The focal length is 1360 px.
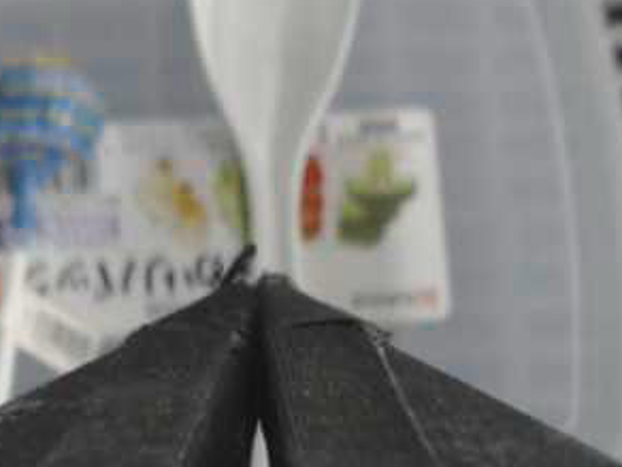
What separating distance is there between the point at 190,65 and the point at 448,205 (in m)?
0.074

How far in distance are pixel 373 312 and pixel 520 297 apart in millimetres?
36

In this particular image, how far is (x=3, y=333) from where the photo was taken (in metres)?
0.312

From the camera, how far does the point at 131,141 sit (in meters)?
0.334

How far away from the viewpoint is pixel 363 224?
1.092ft

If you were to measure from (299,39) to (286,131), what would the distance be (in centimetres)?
2.3

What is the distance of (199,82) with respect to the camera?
34.1cm

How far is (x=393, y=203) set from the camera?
1.098ft

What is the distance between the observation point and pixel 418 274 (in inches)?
13.02

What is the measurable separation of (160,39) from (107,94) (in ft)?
0.066

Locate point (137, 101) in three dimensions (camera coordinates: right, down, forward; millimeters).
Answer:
(-43, -33, 338)

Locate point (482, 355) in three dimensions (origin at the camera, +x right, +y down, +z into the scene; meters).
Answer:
(0.041, 0.029, 0.327)

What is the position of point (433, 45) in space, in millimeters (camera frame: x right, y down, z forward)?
(31, -48, 348)

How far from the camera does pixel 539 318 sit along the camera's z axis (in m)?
0.331

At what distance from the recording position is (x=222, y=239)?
32.9 centimetres

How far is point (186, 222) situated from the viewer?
0.329m

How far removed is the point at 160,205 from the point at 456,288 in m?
0.075

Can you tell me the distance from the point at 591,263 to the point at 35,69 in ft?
0.465
